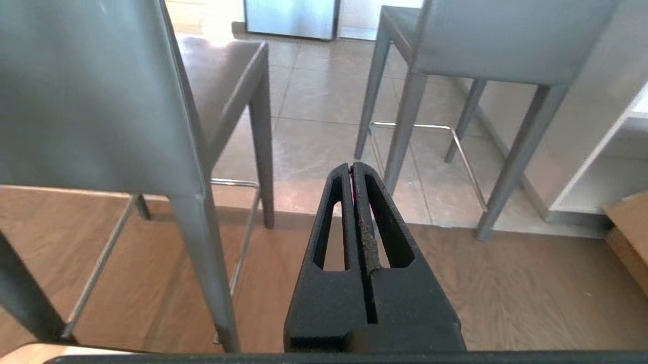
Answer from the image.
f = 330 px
In camera coordinates, the spot at pixel [283, 80] has a depth of 186.1 cm.
The spot at pixel [543, 258] sits 104.1 cm from the camera.
The photo places the spot at pixel [234, 262] at a depth of 93.8 cm.
The photo places the spot at pixel [207, 27] at a depth of 242.6 cm.
In the real scene, the spot at pixel [259, 210] and the spot at pixel [207, 27] are separated by 195.6 cm, point to point.
The direct distance between the spot at pixel [234, 262] and the spot at pixel [568, 258] works out to 106.2 cm.
The photo places the spot at pixel [568, 258] at a depth of 104.7 cm.
Of the spot at pixel [259, 210] and the spot at pixel [24, 152], the lower depth value goes to the spot at pixel [24, 152].
